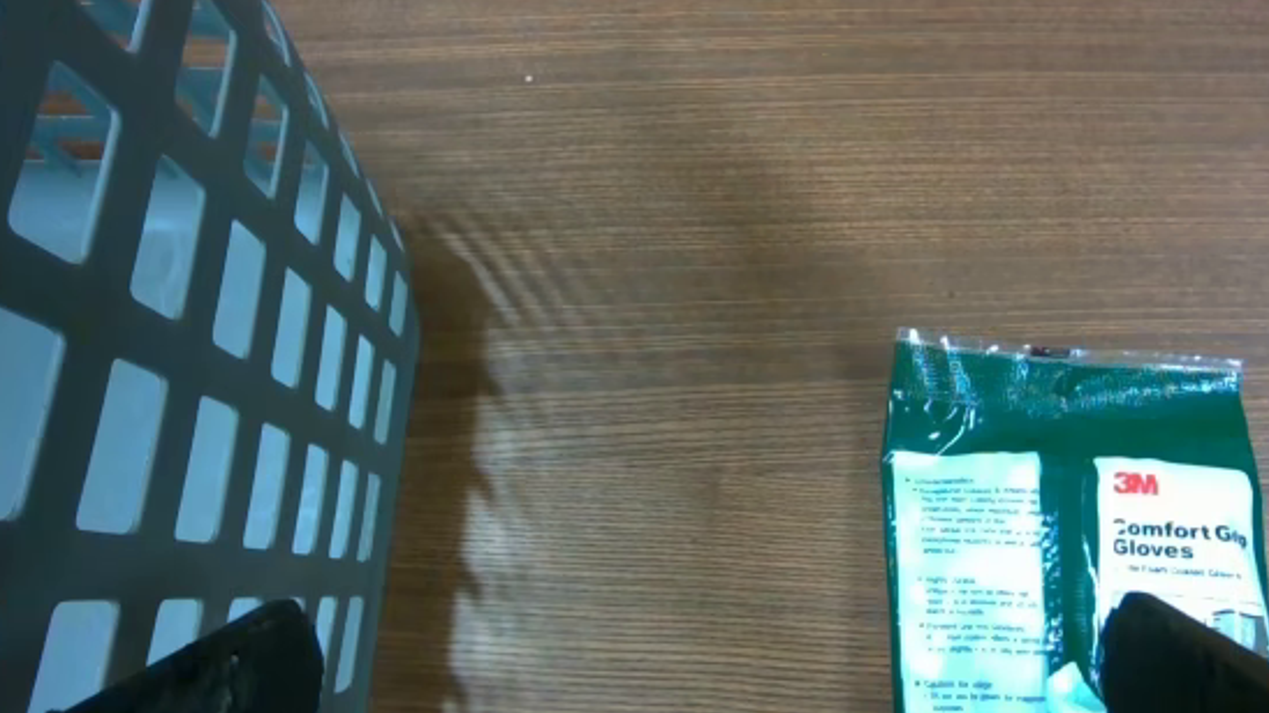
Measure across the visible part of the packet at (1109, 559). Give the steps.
True size ≈ 13.2 cm
Opposite edges: (888, 559), (1263, 559)
Apparent size = 1263 − 888 = 375 px
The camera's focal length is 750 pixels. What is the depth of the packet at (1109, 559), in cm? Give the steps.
Distance from the camera = focal length × true size / apparent size = 750 × 13.2 / 375 = 26.4 cm
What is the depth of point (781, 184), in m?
0.319
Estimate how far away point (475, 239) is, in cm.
31.4
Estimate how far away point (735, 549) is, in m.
0.276
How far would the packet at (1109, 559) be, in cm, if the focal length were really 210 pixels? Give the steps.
Distance from the camera = focal length × true size / apparent size = 210 × 13.2 / 375 = 7.4 cm
